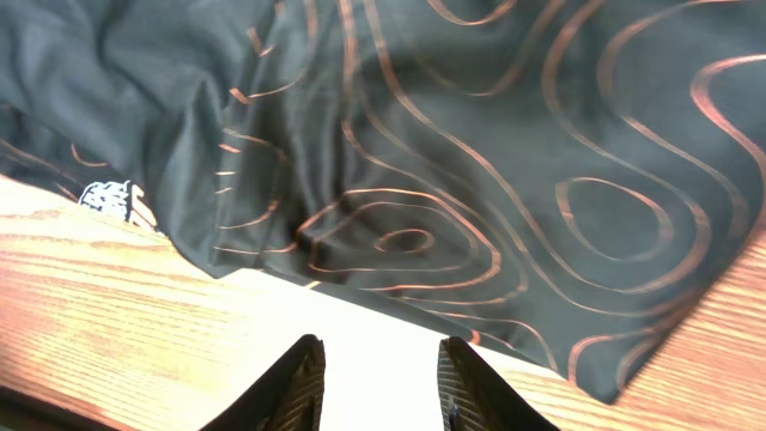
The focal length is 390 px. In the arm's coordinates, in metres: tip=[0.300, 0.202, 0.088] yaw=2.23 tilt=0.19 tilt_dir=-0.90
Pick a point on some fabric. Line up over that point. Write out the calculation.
Fabric: pixel (482, 161)
Going straight down, the gripper lands at: (417, 214)
Error right in the picture ≈ 0.025 m
Error up in the picture ≈ 0.025 m
Picture right, in the arm's axes = (cos(yaw), sin(yaw)) = (cos(2.23), sin(2.23)) = (-0.612, 0.790)
Picture up, in the arm's axes = (-sin(yaw), cos(yaw)) = (-0.790, -0.612)
Move = error right × picture right + error up × picture up = 0.025 × (-0.612, 0.790) + 0.025 × (-0.790, -0.612) = (-0.035, 0.004) m
New position = tip + move = (0.300, 0.202) + (-0.035, 0.004) = (0.265, 0.206) m
Distance to move = √((-0.035)² + 0.004²) = 0.035 m
Already lined up (within 0.02 m)? 0.035 ≥ 0.02, so no
